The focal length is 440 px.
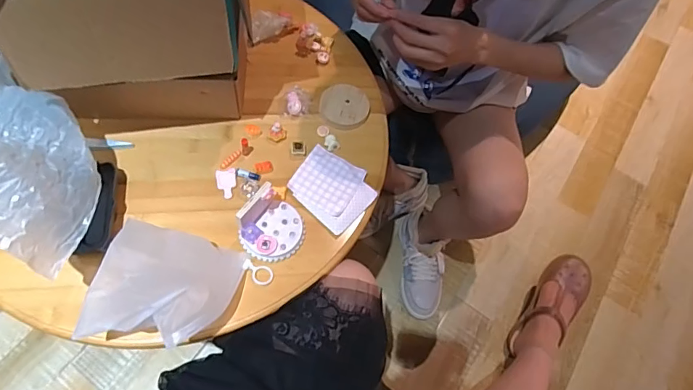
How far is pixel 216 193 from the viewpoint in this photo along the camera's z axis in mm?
554

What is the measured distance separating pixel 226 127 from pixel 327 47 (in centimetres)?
20.0

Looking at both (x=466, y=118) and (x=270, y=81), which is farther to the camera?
(x=466, y=118)

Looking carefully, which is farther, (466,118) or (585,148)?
(585,148)

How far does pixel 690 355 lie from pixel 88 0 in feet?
4.30

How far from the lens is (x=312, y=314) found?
49.8 cm

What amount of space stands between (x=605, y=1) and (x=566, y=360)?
0.77 meters

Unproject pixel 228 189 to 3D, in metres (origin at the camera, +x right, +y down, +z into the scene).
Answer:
(-0.148, -0.007, 0.553)

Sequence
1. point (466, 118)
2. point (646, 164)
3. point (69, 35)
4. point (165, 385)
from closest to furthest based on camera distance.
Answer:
point (69, 35) → point (165, 385) → point (466, 118) → point (646, 164)

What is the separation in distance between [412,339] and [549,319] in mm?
284

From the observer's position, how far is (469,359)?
999 mm

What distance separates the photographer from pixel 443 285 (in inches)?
41.03

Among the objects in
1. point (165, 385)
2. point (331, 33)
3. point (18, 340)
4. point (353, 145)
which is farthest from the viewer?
point (18, 340)

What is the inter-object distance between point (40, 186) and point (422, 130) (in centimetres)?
76.5

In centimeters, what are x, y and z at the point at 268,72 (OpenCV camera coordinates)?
(-11.4, -17.7, 63.8)

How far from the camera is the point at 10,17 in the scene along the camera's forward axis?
37.8 centimetres

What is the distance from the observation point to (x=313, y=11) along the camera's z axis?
0.70 metres

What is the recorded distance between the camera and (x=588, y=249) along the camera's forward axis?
1.13m

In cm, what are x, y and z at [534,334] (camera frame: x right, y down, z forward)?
(38.2, 28.3, 92.4)

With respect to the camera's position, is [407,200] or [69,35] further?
[407,200]

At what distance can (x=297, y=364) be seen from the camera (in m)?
0.47

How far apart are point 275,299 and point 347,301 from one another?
0.272 ft

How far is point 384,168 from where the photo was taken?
1.959ft
